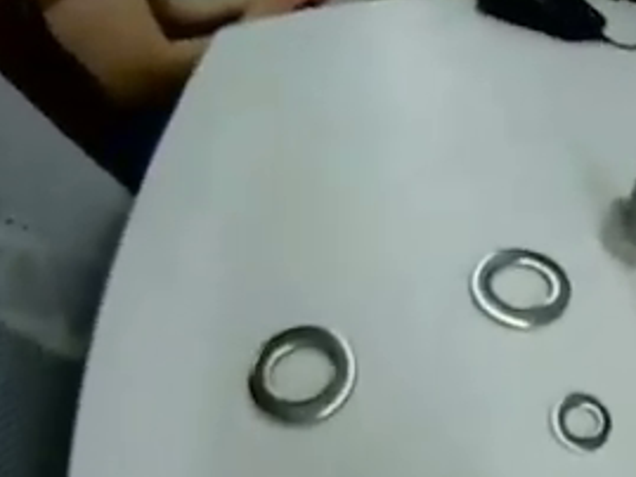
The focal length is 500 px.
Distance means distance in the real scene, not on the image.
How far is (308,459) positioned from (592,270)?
122 millimetres

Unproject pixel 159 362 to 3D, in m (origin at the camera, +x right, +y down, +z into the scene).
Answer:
(-0.060, 0.043, 0.178)

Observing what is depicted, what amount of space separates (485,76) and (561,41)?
0.316 feet

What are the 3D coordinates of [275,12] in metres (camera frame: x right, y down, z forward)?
(-0.084, -0.368, 0.756)

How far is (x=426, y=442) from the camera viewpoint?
134 mm

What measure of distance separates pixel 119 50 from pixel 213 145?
0.344m

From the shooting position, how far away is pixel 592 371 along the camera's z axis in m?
0.137

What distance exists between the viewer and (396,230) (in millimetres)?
200

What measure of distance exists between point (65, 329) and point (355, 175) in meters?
0.157

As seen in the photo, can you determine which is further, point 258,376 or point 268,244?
point 268,244

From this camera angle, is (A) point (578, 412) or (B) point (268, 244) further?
(B) point (268, 244)

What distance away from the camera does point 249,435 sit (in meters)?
0.148

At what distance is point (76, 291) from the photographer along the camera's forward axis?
0.776 feet

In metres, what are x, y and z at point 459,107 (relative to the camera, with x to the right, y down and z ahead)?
(0.073, -0.075, 0.263)

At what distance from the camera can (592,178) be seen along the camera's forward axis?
0.205 metres

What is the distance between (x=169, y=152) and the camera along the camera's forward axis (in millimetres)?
290

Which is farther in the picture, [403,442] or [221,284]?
[221,284]

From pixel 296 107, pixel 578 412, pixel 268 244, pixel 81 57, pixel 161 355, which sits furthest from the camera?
pixel 81 57

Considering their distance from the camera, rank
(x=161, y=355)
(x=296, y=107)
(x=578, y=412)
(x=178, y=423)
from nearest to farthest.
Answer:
1. (x=578, y=412)
2. (x=178, y=423)
3. (x=161, y=355)
4. (x=296, y=107)

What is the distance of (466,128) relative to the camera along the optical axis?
0.246m

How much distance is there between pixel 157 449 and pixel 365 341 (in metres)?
0.080

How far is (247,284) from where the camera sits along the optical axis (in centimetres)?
19.6

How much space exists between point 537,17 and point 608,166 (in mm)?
184
